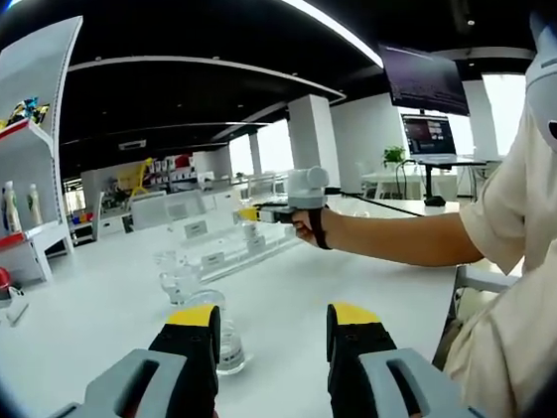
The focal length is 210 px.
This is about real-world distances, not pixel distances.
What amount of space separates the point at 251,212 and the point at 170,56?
2.89 m

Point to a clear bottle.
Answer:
[227, 335]

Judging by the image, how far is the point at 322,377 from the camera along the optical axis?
15.3 cm

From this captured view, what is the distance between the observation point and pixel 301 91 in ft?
13.94

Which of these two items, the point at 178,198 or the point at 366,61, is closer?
the point at 178,198

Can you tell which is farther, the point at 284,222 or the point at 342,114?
the point at 342,114

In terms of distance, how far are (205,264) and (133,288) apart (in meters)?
0.19

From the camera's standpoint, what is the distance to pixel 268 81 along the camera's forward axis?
3.59 m

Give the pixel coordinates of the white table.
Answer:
[106,320]

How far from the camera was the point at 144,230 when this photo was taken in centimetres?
94.9

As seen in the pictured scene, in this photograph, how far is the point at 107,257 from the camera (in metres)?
0.55

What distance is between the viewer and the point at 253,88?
12.348 ft

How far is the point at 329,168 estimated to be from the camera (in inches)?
180.06

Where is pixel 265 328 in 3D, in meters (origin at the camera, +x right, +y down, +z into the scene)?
(-0.016, 0.155, 0.243)

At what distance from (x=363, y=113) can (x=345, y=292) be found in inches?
213.72

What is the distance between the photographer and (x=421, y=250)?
0.903 feet

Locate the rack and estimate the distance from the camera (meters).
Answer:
(220, 245), 0.430 meters

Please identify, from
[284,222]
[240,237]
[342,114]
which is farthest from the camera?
[342,114]

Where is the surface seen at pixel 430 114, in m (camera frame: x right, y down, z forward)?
(0.828, -0.501, 0.831)

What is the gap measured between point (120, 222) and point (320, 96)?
4.70m
